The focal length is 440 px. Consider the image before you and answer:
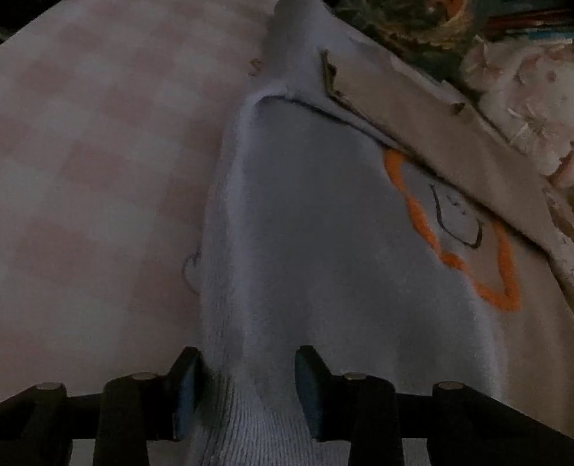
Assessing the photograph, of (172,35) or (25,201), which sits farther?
(172,35)

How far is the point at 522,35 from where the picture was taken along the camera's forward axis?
0.559 meters

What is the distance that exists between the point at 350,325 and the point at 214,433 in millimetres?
81

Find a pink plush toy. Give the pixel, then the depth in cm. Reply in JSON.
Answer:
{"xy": [534, 107], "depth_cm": 50.6}

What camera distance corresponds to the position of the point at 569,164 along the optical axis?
53.8 centimetres

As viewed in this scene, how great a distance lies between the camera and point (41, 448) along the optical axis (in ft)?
0.198

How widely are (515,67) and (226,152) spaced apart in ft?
1.593

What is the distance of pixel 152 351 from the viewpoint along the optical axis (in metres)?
0.157

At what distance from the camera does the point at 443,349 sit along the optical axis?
201mm

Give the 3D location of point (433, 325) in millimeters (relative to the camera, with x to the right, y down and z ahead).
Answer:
(75, 46, 209)

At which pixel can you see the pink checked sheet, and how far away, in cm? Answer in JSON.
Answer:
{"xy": [45, 200], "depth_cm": 16.7}

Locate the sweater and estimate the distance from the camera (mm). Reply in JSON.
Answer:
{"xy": [336, 259], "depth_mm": 208}

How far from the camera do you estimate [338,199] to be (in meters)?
0.244

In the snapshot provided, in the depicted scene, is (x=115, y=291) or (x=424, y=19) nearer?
(x=115, y=291)

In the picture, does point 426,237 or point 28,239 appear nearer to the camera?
point 28,239

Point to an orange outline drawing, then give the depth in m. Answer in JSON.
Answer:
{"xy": [452, 228], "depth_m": 0.304}

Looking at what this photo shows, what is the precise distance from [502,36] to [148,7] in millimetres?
537

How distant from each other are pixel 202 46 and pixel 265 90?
0.070 m

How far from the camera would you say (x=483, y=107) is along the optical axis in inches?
21.19

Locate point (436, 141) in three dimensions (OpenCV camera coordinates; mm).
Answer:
(130, -79, 356)

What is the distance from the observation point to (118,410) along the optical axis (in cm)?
7.9
